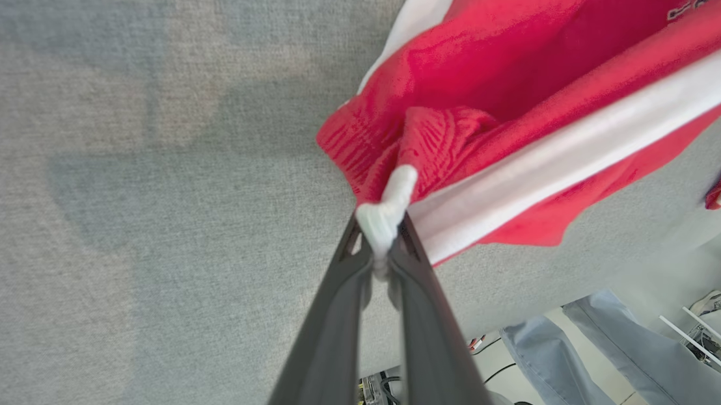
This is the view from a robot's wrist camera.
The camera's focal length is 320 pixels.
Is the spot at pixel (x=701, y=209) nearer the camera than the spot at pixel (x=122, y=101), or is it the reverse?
The spot at pixel (x=122, y=101)

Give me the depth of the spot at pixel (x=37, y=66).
About 100mm

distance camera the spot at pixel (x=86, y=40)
About 100mm

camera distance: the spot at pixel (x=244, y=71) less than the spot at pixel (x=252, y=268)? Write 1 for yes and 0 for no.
1

